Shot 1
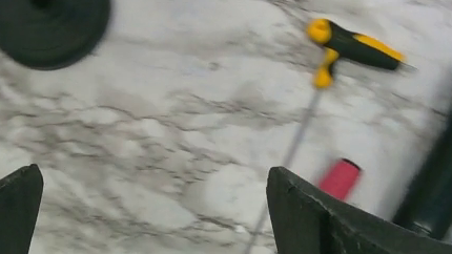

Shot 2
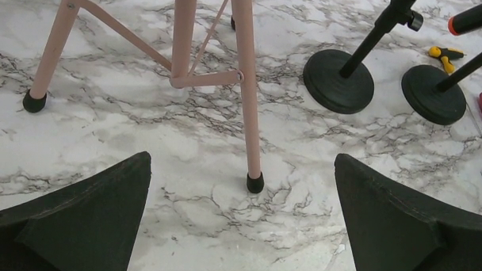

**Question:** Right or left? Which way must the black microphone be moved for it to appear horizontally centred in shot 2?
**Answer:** Left.

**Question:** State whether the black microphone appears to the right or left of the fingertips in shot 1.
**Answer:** Right.

